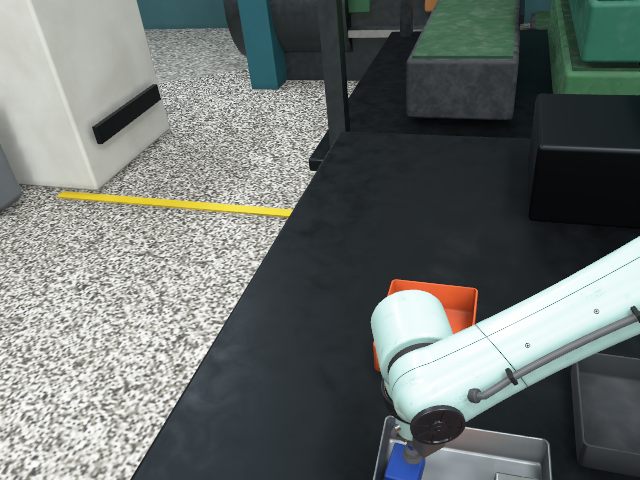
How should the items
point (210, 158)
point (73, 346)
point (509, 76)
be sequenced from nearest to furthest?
point (509, 76) < point (73, 346) < point (210, 158)

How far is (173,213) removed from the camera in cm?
294.5

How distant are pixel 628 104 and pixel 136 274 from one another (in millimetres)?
2040

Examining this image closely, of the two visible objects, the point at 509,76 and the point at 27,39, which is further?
the point at 27,39

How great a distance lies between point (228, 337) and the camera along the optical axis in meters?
0.959

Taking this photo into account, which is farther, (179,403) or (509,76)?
(509,76)

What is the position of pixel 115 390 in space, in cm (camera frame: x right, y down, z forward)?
(-71.3, 52.5, 198.9)

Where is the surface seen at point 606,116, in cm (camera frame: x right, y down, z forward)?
(56.8, -24.5, 113.1)

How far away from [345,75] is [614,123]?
0.962 meters

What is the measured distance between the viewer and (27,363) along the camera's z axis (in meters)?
2.139

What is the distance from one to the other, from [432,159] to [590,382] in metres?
0.729

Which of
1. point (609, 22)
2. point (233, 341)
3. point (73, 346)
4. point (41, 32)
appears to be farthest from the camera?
point (41, 32)

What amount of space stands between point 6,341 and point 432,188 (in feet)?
6.059

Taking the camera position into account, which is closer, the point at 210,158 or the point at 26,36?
the point at 26,36

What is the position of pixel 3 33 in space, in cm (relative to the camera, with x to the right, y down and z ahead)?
(-154.2, -100.6, 277.7)

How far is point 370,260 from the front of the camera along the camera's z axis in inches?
43.20

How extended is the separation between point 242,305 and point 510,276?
0.483 m

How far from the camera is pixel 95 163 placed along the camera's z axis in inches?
124.84

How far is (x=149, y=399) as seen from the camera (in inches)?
76.43

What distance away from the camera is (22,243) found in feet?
9.318

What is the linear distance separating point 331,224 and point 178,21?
18.316 ft

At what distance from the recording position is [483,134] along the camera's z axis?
2015 millimetres

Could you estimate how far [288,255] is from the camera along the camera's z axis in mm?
1135
